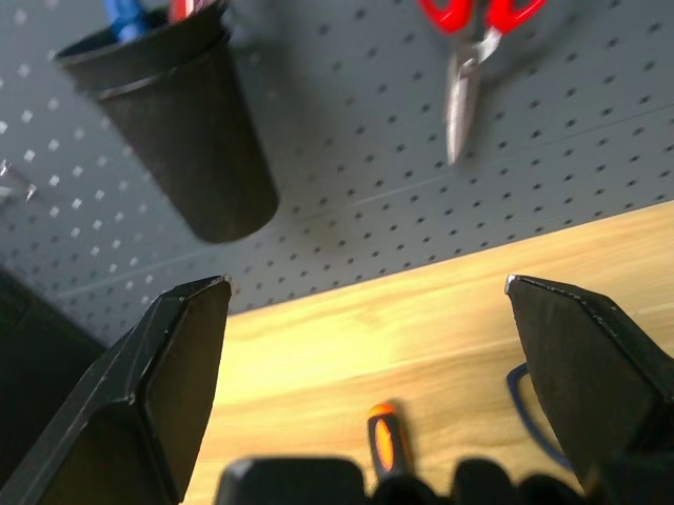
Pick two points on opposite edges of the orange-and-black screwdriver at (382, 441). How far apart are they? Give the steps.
True span ≈ 2.5 cm
Edges: (369, 445), (405, 437)
Apparent span = √((405 − 369)² + (445 − 437)²) = 37 px
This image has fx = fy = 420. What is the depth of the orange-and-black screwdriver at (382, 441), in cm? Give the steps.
Depth = focal length × true span ÷ apparent span = 420 × 2.5 ÷ 37 = 28.4 cm
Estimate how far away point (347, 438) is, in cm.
31.0
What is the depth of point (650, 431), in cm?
6.2
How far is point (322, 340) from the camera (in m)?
0.38
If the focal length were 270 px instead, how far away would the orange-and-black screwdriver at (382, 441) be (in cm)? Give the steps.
Depth = focal length × true span ÷ apparent span = 270 × 2.5 ÷ 37 = 18.2 cm
